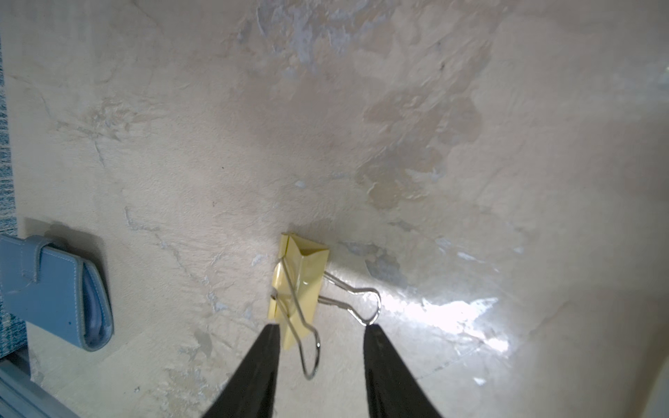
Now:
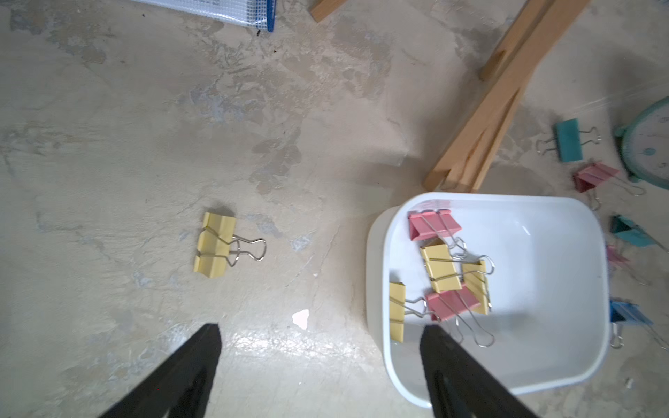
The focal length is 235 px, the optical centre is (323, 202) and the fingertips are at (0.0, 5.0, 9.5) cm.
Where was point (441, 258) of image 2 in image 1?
out of view
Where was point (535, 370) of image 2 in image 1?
out of view
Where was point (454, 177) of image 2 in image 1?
out of view
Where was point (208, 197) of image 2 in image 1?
[288, 205]
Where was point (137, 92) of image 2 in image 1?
[189, 30]
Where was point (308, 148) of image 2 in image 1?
[506, 103]
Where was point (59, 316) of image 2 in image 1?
[155, 317]
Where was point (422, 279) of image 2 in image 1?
out of view
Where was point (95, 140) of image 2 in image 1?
[157, 117]
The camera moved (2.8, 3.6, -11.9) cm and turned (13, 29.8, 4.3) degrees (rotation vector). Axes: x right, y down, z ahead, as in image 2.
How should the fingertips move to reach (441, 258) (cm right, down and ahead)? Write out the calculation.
In image 1: out of view, so can't triangulate
Depth by eye ≈ 25.0 cm
Right of the camera ≈ 12.6 cm
Down from the camera ≈ 5.6 cm
Offset = (right, down, depth) − fingertips = (12.6, 5.6, 25.0) − (0.0, 5.0, 9.5) = (12.6, 0.6, 15.5) cm
Between the fingers? no
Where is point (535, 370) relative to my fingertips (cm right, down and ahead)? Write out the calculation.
In image 1: out of view, so can't triangulate
Depth by eye ≈ 22.4 cm
Right of the camera ≈ 20.3 cm
Down from the camera ≈ 15.1 cm
Offset = (right, down, depth) − fingertips = (20.3, 15.1, 22.4) − (0.0, 5.0, 9.5) = (20.3, 10.1, 12.9) cm
Between the fingers? no
